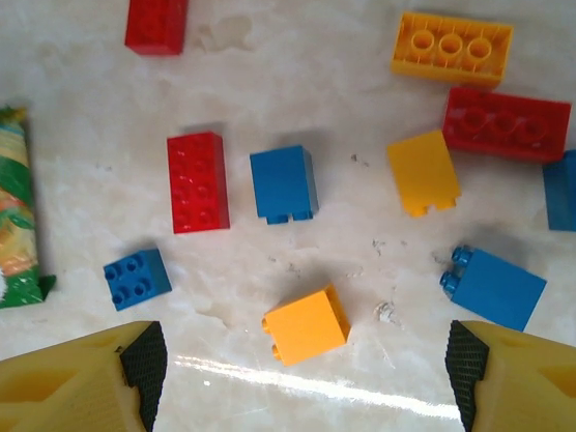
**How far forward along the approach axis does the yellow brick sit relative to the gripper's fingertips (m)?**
0.103

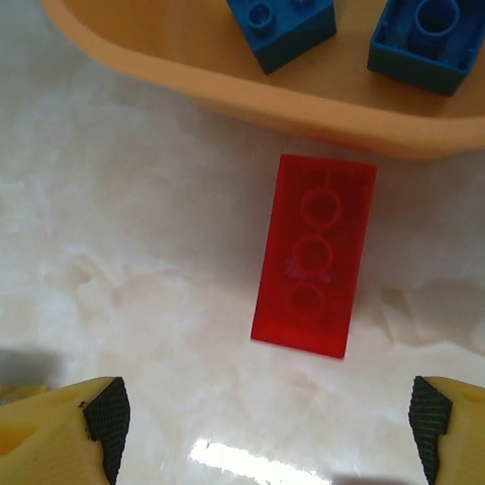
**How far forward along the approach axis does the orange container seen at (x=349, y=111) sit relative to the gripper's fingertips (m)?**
0.023

